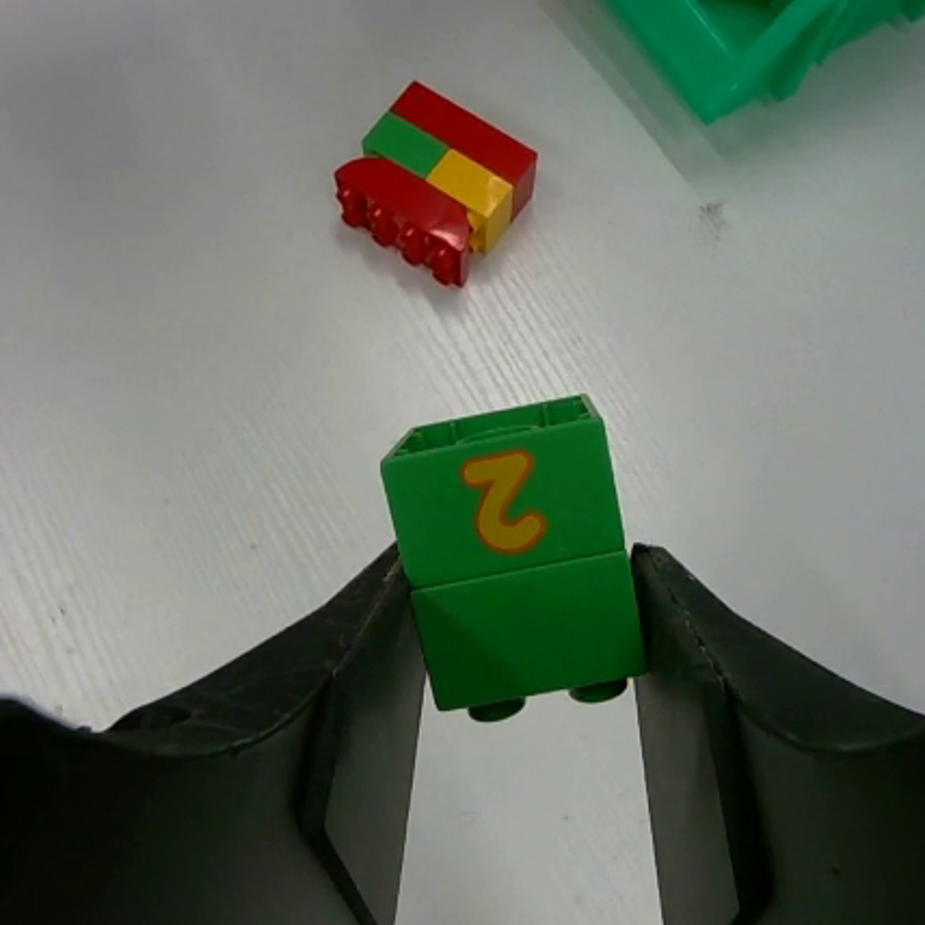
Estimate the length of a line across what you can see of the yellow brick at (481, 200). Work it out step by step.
Actual size ≈ 3.8 cm
Opposite edges: (450, 152), (502, 232)
Size in pixels = √((502 − 450)² + (232 − 152)²) = 95 px
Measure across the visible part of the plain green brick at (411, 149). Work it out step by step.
Actual size ≈ 3.1 cm
Opposite edges: (371, 129), (437, 162)
Size in pixels = √((437 − 371)² + (162 − 129)²) = 74 px
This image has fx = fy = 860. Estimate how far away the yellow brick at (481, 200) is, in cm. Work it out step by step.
Depth = focal length × actual size ÷ size in pixels = 860 × 3.8 ÷ 95 = 34.4 cm
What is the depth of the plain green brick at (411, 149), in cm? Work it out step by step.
Depth = focal length × actual size ÷ size in pixels = 860 × 3.1 ÷ 74 = 36.0 cm
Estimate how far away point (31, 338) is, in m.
0.347
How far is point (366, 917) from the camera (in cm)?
9.4
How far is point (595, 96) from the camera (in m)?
0.402
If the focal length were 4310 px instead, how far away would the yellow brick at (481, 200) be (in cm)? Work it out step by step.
Depth = focal length × actual size ÷ size in pixels = 4310 × 3.8 ÷ 95 = 172.4 cm
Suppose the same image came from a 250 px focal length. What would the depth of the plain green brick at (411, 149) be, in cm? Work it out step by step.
Depth = focal length × actual size ÷ size in pixels = 250 × 3.1 ÷ 74 = 10.5 cm
